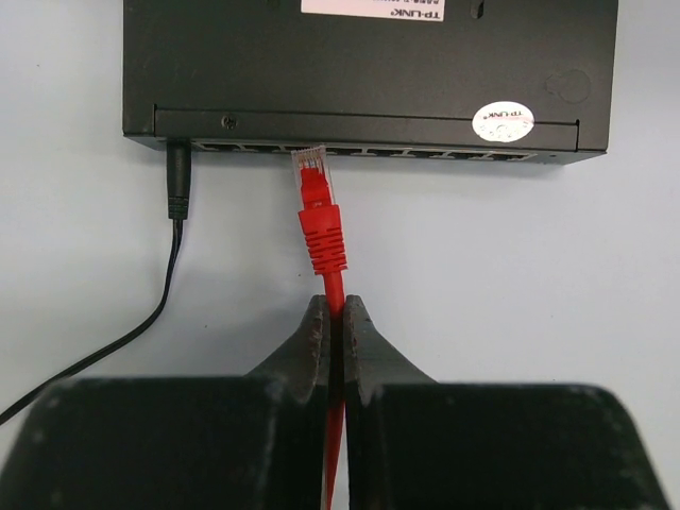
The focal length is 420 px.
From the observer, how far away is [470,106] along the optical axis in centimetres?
13.3

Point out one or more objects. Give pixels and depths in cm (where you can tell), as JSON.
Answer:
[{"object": "red cable", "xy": [337, 285]}, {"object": "black power lead", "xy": [177, 181], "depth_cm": 14.3}, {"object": "port", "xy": [309, 147], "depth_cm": 13.7}, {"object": "plug", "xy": [320, 203], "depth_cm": 13.2}, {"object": "switch", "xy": [372, 64], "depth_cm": 13.1}]

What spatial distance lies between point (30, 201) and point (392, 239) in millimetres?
137

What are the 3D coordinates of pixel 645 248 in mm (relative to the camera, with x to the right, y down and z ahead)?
(118, -1, 160)

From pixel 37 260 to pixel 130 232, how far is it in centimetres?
3.7

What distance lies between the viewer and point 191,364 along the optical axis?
16.0cm

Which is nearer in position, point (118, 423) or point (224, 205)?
point (118, 423)

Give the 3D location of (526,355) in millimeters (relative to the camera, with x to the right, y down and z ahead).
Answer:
(72, 41, 161)

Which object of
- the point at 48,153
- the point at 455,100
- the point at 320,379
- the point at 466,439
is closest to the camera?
the point at 466,439

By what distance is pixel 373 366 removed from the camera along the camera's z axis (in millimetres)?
85

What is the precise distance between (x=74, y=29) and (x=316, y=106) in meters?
0.100

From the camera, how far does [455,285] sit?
0.160 metres

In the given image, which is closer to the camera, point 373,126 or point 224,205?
point 373,126

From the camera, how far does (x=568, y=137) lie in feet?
0.441

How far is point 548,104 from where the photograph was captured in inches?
5.24

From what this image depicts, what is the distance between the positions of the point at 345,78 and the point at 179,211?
73mm

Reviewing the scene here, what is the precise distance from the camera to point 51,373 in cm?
15.9

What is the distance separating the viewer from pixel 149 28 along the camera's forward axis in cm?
13.1
